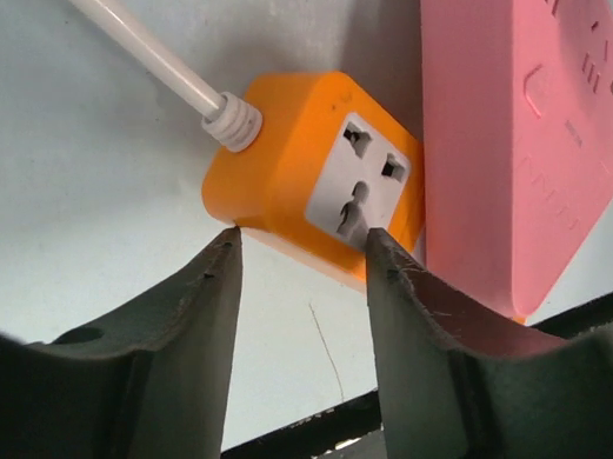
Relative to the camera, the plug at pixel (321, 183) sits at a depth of 13.6 centimetres.
